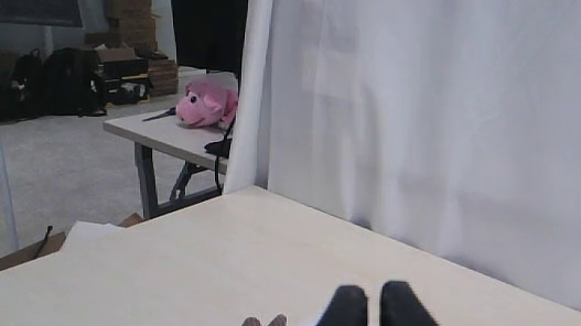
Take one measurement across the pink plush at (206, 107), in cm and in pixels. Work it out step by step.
Real size ≈ 10.9 cm
Edge pixels: (198, 126), (218, 85)
Size in the image = √((218 - 198)² + (126 - 85)²) = 46 px
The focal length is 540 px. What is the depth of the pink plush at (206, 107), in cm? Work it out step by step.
Depth = focal length · real size / size in the image = 540 · 10.9 / 46 = 128.0 cm
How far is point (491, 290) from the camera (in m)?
0.786
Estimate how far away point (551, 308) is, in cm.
75.5
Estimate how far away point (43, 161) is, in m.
2.848
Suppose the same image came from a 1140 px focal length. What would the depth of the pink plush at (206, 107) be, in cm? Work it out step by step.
Depth = focal length · real size / size in the image = 1140 · 10.9 / 46 = 270.1 cm
